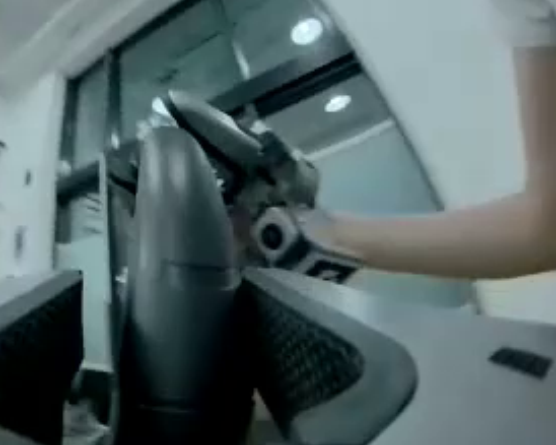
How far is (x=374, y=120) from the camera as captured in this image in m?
2.296

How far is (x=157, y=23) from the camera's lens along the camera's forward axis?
3.291m

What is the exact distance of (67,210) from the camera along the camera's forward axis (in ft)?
10.669

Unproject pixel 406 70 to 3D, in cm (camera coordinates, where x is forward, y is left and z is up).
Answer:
(205.1, -96.8, 99.0)

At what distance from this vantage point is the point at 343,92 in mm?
2402

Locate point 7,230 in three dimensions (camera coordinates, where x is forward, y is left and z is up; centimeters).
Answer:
(300.6, 333.3, -35.6)

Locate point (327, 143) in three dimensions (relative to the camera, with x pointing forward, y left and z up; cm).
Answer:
(237.7, -39.4, 58.1)

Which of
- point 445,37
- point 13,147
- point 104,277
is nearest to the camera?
point 445,37

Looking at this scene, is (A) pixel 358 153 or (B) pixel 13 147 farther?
(B) pixel 13 147

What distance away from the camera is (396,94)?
2062 mm

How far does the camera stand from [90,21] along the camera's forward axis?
3107mm

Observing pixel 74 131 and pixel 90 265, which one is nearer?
pixel 90 265

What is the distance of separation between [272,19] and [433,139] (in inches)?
78.42

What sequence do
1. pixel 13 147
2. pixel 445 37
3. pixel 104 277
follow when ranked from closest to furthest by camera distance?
pixel 445 37 < pixel 104 277 < pixel 13 147

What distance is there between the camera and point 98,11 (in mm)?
3019

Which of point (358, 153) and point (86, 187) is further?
point (86, 187)

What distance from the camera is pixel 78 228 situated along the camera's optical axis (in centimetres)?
316.2

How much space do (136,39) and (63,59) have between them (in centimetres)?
130.1

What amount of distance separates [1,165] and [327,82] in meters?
4.604

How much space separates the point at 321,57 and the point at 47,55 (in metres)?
4.217

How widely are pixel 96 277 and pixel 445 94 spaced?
333.7 centimetres

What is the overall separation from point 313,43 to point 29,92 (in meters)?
4.688

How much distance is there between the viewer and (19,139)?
11.243 feet
